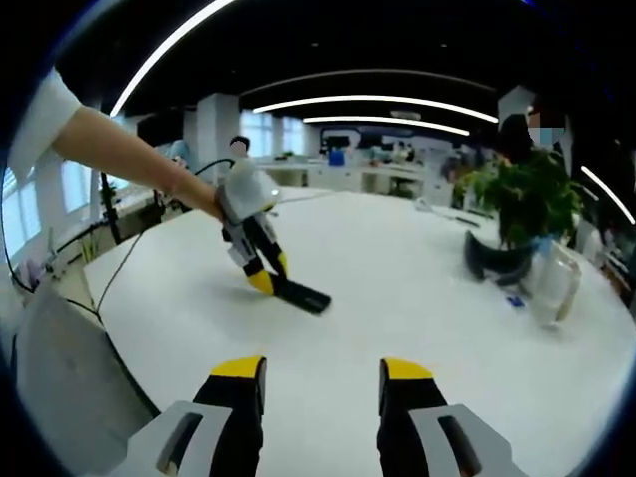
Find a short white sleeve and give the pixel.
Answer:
(39, 117)

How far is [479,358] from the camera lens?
18.8cm

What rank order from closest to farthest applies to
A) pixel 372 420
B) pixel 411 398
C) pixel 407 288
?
pixel 411 398 → pixel 372 420 → pixel 407 288

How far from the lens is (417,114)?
4.091 meters

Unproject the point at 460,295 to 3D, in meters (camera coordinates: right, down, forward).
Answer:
(0.263, 0.100, 0.317)

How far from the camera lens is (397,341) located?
0.240 metres

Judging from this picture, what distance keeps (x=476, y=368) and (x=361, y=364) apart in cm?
15.8

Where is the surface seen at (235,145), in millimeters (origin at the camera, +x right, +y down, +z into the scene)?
(-949, -1093, 2164)

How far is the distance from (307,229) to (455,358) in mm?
490

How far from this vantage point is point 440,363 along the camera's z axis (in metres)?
0.197

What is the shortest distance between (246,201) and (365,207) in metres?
0.642

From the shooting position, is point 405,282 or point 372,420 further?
point 405,282

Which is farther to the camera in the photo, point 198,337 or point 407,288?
point 407,288

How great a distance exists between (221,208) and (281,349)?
0.212m

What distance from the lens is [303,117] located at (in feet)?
16.018

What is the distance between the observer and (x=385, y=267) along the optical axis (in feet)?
1.353

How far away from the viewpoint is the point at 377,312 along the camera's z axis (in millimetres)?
294

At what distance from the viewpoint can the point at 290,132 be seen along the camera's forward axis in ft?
16.472
